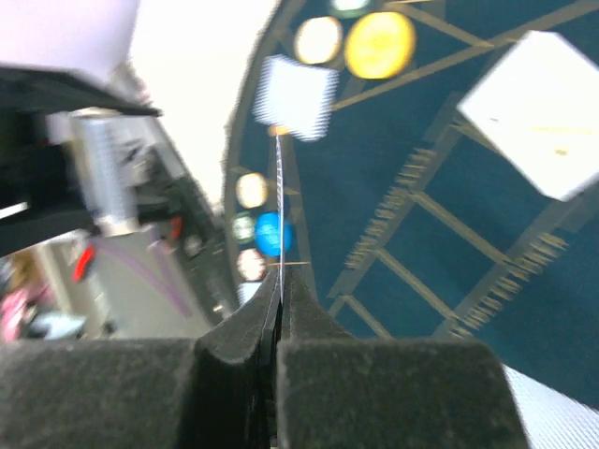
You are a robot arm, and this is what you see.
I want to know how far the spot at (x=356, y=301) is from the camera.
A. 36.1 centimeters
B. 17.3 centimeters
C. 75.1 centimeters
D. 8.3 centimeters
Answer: A
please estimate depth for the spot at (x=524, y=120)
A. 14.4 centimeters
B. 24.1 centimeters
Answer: B
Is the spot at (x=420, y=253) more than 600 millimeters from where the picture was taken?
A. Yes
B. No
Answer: B
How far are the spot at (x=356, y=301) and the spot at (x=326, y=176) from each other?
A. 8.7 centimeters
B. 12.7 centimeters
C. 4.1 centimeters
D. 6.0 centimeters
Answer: B
